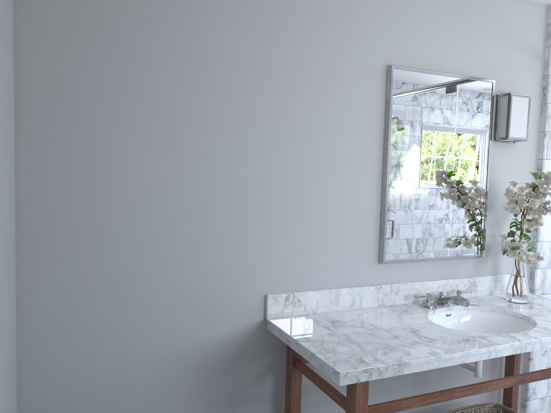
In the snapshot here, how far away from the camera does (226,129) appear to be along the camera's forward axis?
79.9 inches

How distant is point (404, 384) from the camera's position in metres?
2.53

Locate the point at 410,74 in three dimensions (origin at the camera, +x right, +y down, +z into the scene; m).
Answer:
(0.67, -0.66, 2.37)

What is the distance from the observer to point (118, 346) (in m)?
1.92

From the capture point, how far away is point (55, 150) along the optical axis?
177 cm

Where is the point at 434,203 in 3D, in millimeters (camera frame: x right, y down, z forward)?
(830, -18, 2490)

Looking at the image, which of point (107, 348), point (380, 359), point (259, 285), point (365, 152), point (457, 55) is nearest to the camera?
point (380, 359)

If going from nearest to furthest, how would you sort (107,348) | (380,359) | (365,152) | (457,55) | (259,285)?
(380,359) < (107,348) < (259,285) < (365,152) < (457,55)

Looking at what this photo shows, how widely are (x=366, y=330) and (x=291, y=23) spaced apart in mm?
1378

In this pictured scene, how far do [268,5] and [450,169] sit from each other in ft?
4.10

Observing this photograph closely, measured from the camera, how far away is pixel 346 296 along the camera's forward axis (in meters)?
2.32

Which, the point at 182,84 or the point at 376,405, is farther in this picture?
the point at 182,84

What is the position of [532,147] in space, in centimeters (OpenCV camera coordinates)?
(151, -35, 280)

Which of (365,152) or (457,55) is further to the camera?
(457,55)

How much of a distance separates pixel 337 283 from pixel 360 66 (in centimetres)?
105

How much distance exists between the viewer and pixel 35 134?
1.74 meters

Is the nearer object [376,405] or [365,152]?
[376,405]

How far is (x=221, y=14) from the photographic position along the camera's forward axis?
1.98 m

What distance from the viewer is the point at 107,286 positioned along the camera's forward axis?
1.88 metres

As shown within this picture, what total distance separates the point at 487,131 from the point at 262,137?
132 cm

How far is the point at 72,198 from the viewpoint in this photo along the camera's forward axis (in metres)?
1.80

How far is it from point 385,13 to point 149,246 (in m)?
1.56

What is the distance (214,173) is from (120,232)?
0.45 meters
